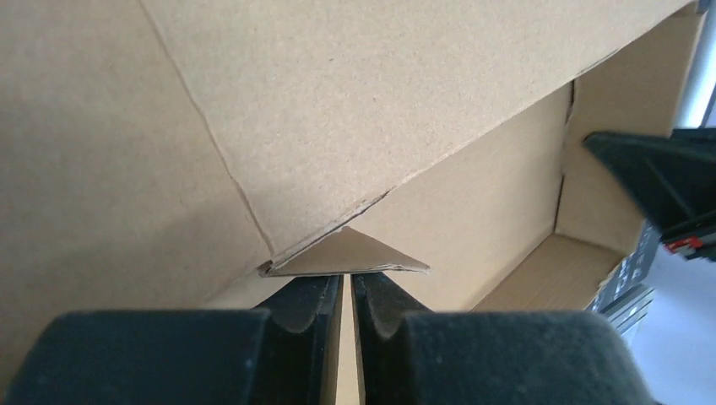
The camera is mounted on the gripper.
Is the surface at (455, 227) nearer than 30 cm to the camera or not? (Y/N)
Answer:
Y
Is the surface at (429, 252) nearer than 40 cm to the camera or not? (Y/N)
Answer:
Y
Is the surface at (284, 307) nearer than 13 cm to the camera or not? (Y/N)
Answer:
Y
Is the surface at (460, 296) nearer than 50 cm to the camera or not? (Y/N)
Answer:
Y
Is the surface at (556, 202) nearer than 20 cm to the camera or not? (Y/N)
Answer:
N
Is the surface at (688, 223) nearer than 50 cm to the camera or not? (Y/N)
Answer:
Y
